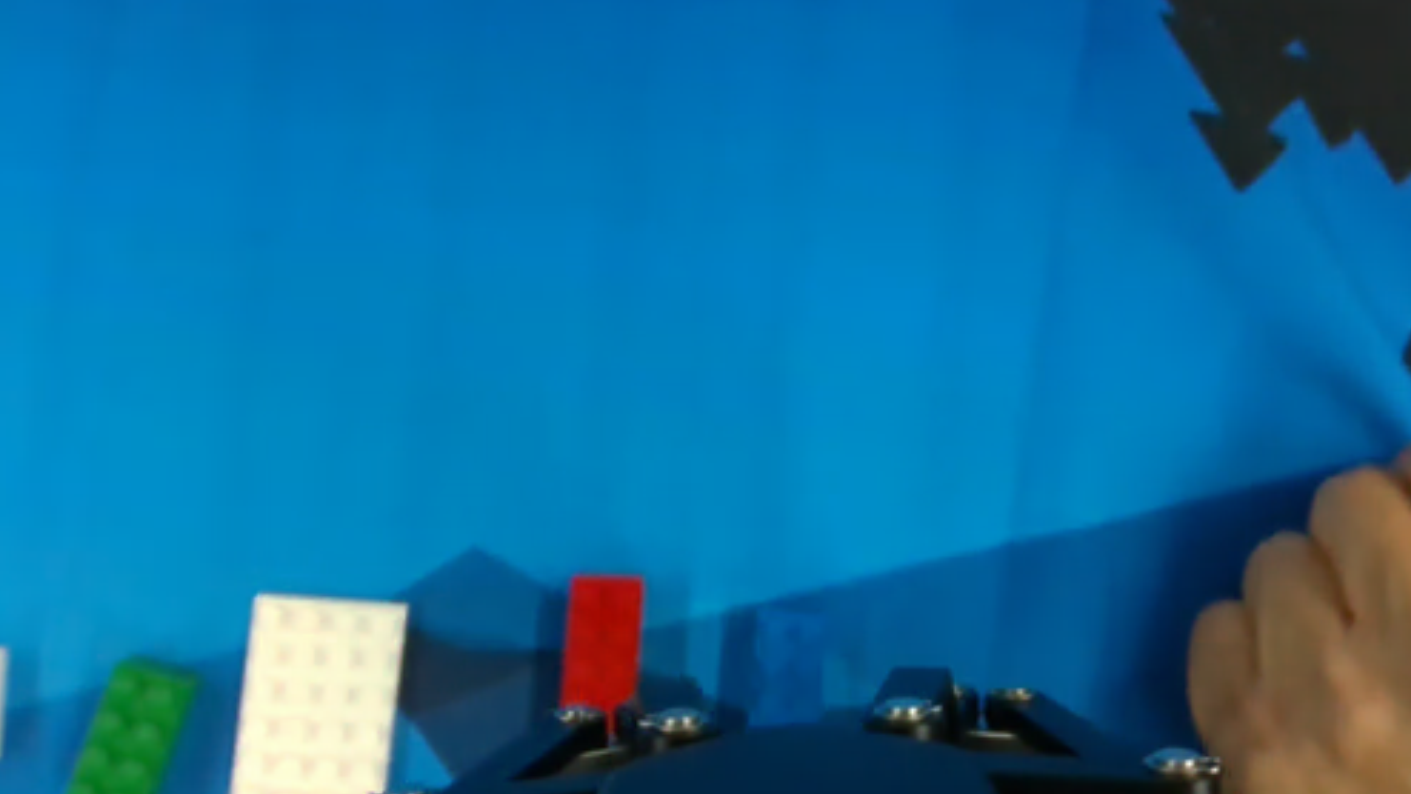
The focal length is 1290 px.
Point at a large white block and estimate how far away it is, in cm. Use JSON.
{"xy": [318, 704], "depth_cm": 28.2}
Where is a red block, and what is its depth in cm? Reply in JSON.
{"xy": [598, 644], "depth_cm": 28.4}
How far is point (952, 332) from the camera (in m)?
0.305
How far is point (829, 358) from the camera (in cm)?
30.2
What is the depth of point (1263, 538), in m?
0.310
